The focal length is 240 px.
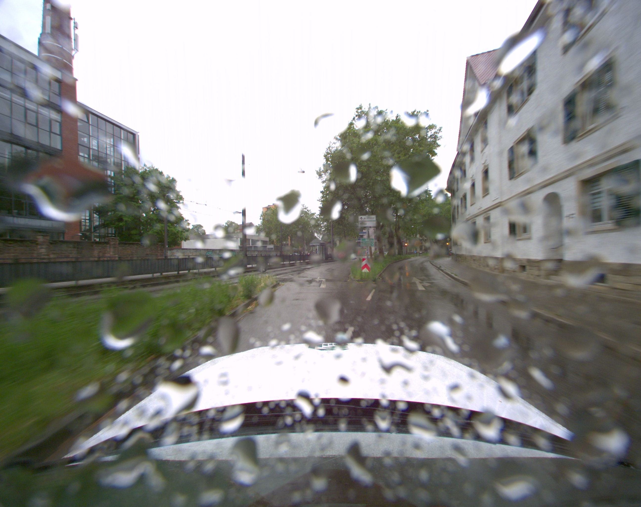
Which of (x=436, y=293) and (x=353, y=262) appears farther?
(x=353, y=262)

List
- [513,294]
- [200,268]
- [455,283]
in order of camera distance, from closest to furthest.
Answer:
[513,294], [455,283], [200,268]

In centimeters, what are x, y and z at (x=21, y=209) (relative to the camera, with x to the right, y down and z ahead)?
(-2938, -404, 2322)

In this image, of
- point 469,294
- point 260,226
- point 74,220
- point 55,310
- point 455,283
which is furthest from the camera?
point 260,226

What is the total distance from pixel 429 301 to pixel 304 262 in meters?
23.2

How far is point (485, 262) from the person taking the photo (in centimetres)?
1586

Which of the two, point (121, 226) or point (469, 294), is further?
point (121, 226)

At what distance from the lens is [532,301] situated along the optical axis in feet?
20.5

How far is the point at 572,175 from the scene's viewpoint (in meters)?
7.86

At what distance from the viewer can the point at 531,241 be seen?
10378 millimetres

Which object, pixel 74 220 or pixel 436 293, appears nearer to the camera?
pixel 436 293

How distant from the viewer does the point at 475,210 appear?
17.7 m

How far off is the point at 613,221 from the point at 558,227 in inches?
137

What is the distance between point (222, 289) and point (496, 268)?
48.4ft

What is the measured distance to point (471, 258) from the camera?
19.1m

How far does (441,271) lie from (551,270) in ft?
23.9

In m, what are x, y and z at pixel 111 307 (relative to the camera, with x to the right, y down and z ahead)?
(-3.92, 1.01, 4.40)

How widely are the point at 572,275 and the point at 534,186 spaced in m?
3.99

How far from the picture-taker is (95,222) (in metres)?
26.9

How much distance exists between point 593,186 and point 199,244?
4779 centimetres

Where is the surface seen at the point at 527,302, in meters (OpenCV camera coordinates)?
(5.24, 1.28, 6.20)

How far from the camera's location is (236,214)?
63.0 feet

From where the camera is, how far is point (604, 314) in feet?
16.0
